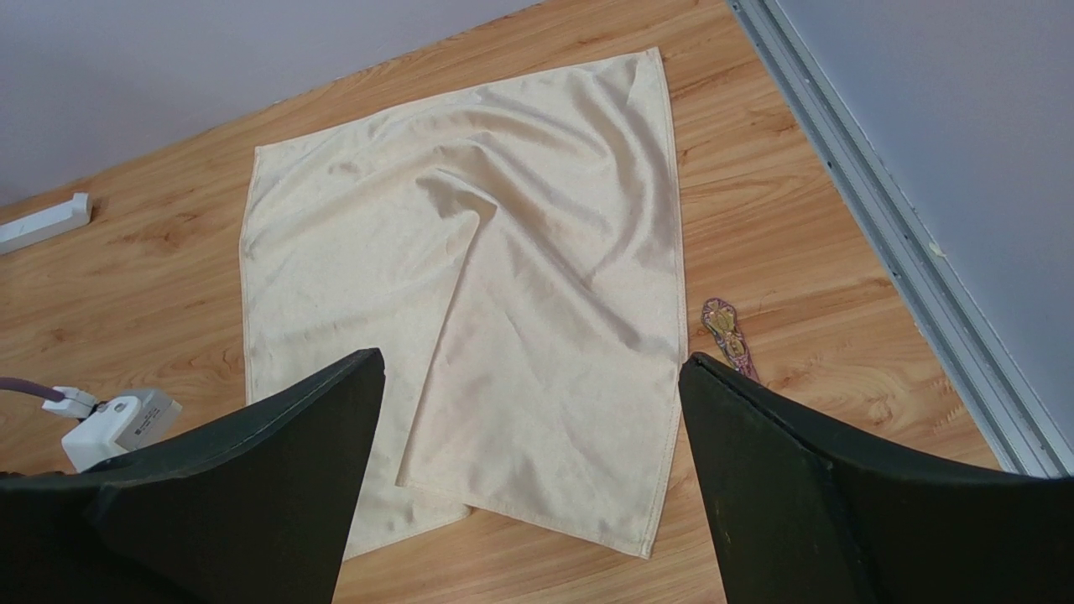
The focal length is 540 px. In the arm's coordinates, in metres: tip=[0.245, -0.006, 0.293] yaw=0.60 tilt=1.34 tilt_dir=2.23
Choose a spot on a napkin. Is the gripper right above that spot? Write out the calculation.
Napkin: pixel (542, 278)
Spot straight below the gripper: (622, 485)
Gap right in the image ≈ -0.059 m
Gap up in the image ≈ 0.178 m
Image right, in the arm's axes = (cos(yaw), sin(yaw)) = (cos(0.60), sin(0.60)) = (0.825, 0.565)
Image up, in the arm's axes = (-sin(yaw), cos(yaw)) = (-0.565, 0.825)
Move = gap right · image right + gap up · image up = -0.059 · (0.825, 0.565) + 0.178 · (-0.565, 0.825) = (-0.149, 0.114) m
Target = tip + move = (0.245, -0.006) + (-0.149, 0.114) = (0.096, 0.108) m
Distance to move = √((-0.149)² + 0.114²) = 0.188 m
Lined up (within 0.02 m)? 0.188 ≥ 0.02, so no
